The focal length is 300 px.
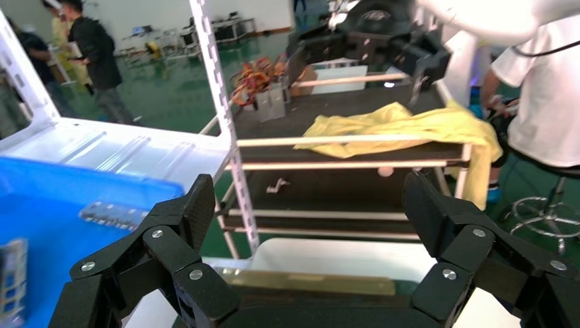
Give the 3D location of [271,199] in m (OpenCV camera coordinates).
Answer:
(-0.100, 0.172, 1.593)

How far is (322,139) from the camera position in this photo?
1173mm

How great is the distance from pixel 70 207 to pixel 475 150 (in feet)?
4.312

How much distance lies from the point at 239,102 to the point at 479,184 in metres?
1.188

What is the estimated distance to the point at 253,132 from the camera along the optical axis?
1365mm

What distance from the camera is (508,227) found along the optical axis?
2.382 m

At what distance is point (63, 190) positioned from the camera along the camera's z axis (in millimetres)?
514

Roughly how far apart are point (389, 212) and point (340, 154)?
19.01 inches

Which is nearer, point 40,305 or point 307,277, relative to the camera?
point 40,305

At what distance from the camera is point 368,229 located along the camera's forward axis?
55.49 inches

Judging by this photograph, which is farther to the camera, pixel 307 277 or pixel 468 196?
pixel 468 196

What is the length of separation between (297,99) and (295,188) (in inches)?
19.93

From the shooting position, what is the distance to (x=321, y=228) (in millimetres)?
1420

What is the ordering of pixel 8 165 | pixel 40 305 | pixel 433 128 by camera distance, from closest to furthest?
1. pixel 40 305
2. pixel 8 165
3. pixel 433 128

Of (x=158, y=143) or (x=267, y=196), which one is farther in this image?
(x=267, y=196)

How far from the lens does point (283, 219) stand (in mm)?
1481

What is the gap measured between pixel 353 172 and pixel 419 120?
0.634 metres

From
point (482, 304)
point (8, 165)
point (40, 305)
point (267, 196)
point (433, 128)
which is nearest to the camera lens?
point (40, 305)

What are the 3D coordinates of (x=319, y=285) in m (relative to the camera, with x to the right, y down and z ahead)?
(0.063, 0.262, 0.660)

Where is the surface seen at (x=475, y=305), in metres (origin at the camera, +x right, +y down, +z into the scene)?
(0.422, 0.316, 0.675)

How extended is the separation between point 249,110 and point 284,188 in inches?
18.34

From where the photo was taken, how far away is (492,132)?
116.2 cm

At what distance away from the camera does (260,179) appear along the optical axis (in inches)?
68.44
